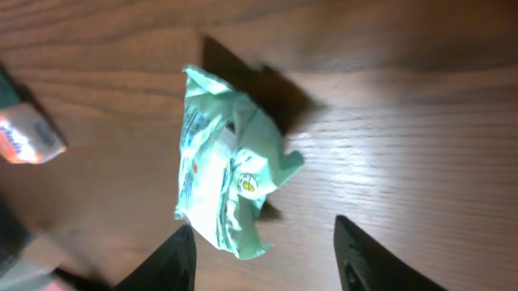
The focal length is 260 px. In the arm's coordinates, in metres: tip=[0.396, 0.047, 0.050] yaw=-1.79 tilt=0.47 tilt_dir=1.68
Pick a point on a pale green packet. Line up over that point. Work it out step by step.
Pale green packet: at (236, 166)
Where the gripper would land: (293, 176)
Error right in the image ≈ -0.023 m
Error up in the image ≈ 0.008 m
Image right, in the arm's axes = (cos(yaw), sin(yaw)) = (cos(-1.79), sin(-1.79)) = (-0.217, -0.976)
Image up, in the arm's axes = (-sin(yaw), cos(yaw)) = (0.976, -0.217)
Move = error right × image right + error up × image up = -0.023 × (-0.217, -0.976) + 0.008 × (0.976, -0.217) = (0.013, 0.021) m
Goal = tip + move = (0.396, 0.047) + (0.013, 0.021) = (0.409, 0.068) m
Distance to move = √(0.013² + 0.021²) = 0.025 m
Lined up before moving (within 0.02 m)? 0.025 ≥ 0.02, so no
